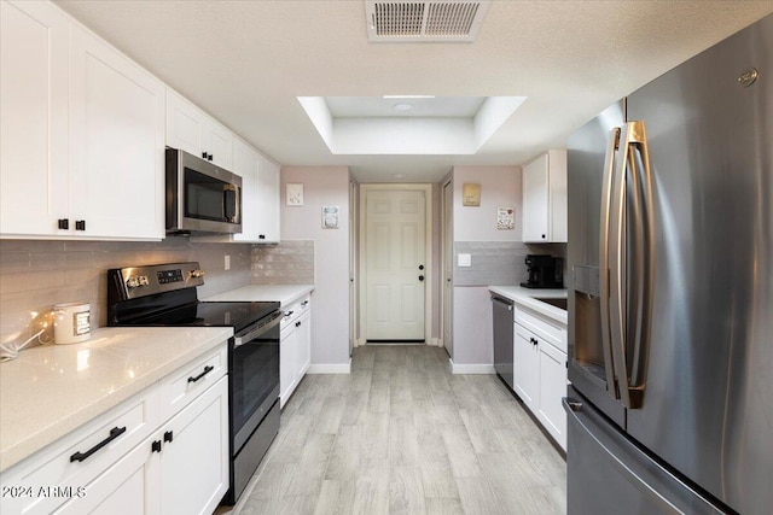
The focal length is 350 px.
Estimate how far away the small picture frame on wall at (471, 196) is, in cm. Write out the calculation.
Edge pixels: (471, 182), (471, 207)
Real span: about 25.5 cm
Span in the image = 207 - 182 = 25 px
Distance = focal length * real span / span in the image = 350 * 25.5 / 25 = 357.0 cm
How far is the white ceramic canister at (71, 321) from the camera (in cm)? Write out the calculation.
Edge pixels: (71, 302), (71, 344)
Real span: about 16.9 cm
Span in the image = 344 - 302 = 42 px
Distance = focal length * real span / span in the image = 350 * 16.9 / 42 = 140.8 cm
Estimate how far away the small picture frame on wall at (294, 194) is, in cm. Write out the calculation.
Edge pixels: (294, 183), (294, 206)
Real span: about 24.3 cm
Span in the image = 206 - 183 = 23 px
Distance = focal length * real span / span in the image = 350 * 24.3 / 23 = 369.8 cm
